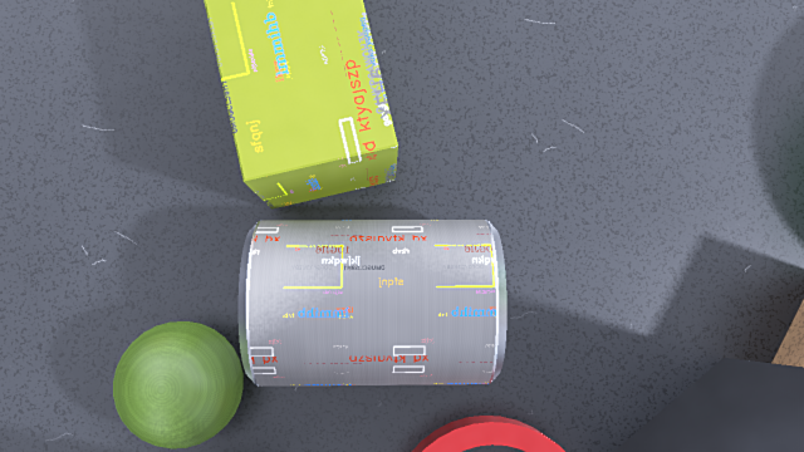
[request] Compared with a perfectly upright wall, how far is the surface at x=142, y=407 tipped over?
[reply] 66°
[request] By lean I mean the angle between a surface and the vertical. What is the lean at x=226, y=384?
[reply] 30°
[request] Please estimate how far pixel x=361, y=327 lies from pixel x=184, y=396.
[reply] 0.08 meters
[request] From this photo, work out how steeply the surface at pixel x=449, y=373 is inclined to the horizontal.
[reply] 58°
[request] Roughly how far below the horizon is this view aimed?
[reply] 83°
